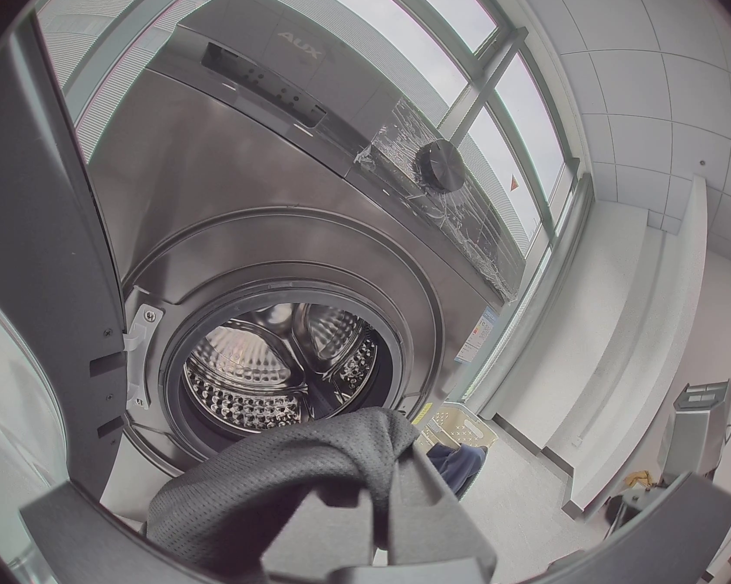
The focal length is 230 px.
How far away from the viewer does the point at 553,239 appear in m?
1.808

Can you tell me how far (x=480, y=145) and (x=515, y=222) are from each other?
0.791 metres

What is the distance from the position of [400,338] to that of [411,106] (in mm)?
283

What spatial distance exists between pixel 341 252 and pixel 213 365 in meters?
0.461

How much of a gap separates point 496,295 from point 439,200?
0.224 meters

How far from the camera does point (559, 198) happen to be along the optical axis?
68.12 inches

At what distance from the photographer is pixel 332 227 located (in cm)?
21.5

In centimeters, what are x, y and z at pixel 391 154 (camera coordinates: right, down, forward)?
(2.5, -13.4, 20.0)

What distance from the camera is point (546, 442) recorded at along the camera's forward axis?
4.737 ft

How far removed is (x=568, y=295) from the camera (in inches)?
67.97

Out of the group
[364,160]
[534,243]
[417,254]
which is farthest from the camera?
[534,243]

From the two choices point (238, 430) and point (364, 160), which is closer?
point (364, 160)

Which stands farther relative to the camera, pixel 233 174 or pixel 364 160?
pixel 364 160

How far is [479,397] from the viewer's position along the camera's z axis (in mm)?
1869

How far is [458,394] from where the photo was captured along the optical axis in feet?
6.266

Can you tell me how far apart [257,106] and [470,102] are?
4.398 feet

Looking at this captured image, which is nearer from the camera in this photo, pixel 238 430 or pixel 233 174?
pixel 233 174

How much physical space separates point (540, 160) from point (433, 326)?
2.107 meters

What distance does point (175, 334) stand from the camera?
0.586 feet

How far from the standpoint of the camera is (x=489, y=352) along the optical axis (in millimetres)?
1850

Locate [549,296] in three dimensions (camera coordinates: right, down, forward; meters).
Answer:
(1.780, 0.026, 1.795)

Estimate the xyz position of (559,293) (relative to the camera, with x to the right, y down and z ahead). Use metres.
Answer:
(1.918, -0.006, 1.783)

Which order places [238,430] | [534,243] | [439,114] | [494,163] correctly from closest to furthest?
1. [238,430]
2. [439,114]
3. [494,163]
4. [534,243]
